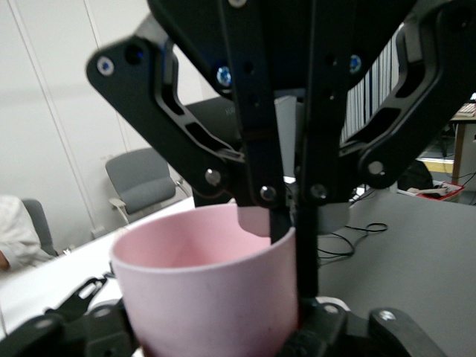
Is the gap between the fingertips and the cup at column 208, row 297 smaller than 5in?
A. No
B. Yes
B.
